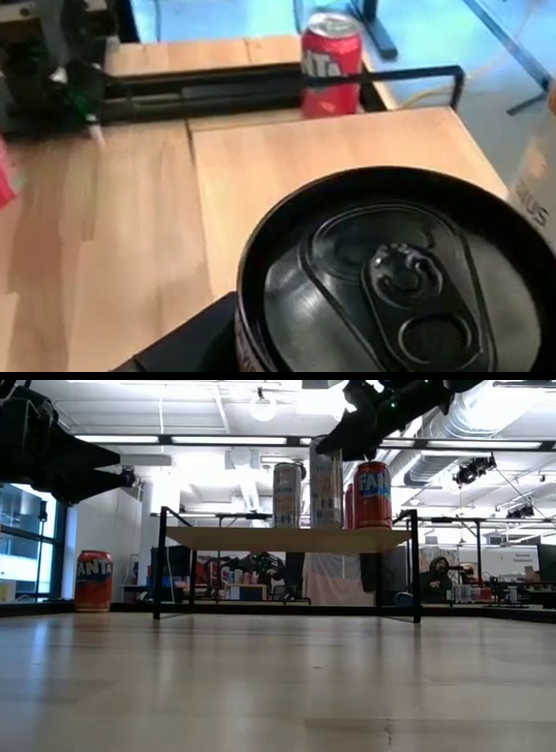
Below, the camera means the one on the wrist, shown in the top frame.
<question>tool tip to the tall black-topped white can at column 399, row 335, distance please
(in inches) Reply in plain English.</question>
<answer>Distance from the claw tips to the tall black-topped white can at column 399, row 335 is estimated at 1.2 inches.</answer>
